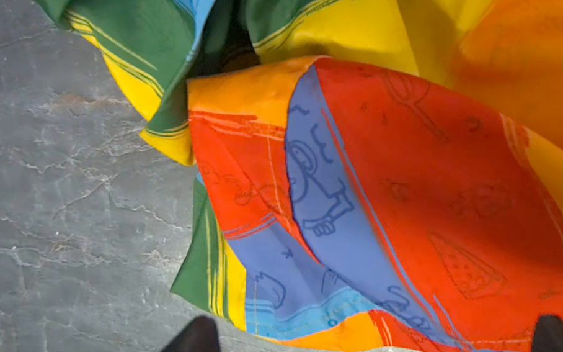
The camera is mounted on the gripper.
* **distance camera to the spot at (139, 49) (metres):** 0.21
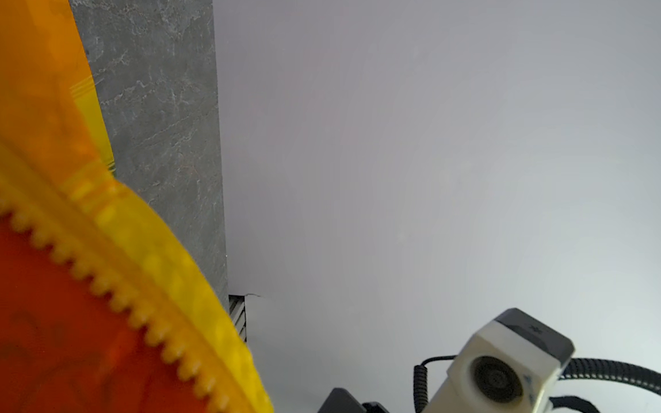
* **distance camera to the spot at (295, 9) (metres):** 0.51
